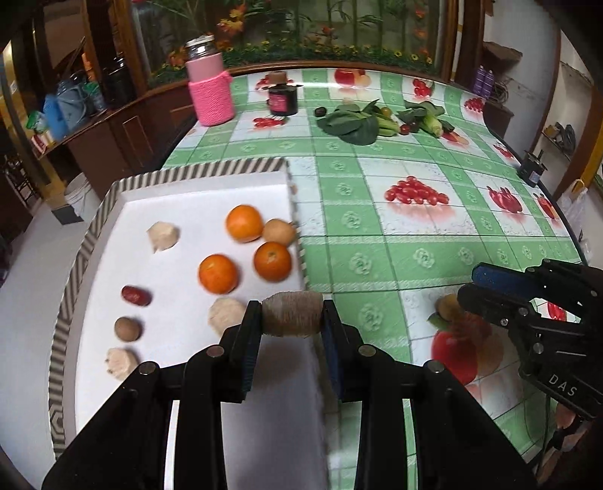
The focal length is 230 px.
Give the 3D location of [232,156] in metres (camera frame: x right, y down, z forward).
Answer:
(-0.084, -0.133, 0.316)

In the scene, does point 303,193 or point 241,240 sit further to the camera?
point 303,193

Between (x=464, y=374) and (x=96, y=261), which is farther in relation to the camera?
(x=96, y=261)

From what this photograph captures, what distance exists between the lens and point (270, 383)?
141 millimetres

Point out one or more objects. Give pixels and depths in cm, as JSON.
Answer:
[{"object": "red date", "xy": [136, 296], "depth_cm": 16.3}, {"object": "dark jar", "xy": [283, 100], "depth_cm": 37.1}, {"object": "green checked tablecloth", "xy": [377, 226], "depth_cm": 22.4}, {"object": "white tray", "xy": [189, 185], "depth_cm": 24.8}, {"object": "pink knitted-sleeve bottle", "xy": [209, 94], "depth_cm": 33.9}, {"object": "brown fuzzy fruit", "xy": [293, 315], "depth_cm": 10.3}]

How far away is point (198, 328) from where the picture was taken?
0.540 ft

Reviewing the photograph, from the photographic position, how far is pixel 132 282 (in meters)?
0.186

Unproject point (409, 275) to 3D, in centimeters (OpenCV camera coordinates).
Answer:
(10.7, 2.5, 18.9)

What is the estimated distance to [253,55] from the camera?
2.929 feet

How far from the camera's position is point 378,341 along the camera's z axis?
0.157 meters

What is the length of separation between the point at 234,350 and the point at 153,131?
150.2 centimetres

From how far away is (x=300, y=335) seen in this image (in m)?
0.106

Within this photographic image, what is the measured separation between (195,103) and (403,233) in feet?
1.370

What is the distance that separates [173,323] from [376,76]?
2.058 ft

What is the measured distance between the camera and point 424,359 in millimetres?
143

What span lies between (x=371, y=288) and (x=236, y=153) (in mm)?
266

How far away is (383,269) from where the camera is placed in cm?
19.4

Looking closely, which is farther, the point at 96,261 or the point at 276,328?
the point at 96,261
